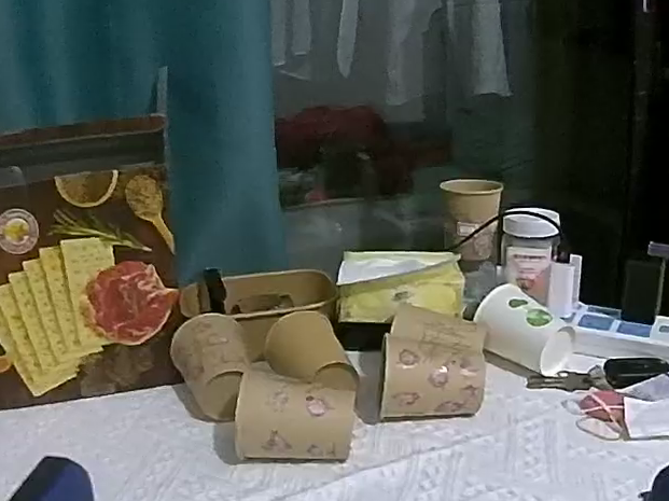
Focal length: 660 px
Which one could be packed into the other's tight-fitting case, the brown paper cup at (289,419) or the cracker box at (8,268)?
the brown paper cup
Scanned at equal distance, which of the brown paper cup or the cracker box at (8,268) would fill more pixels of a time-of-flight sensor's image?
the cracker box
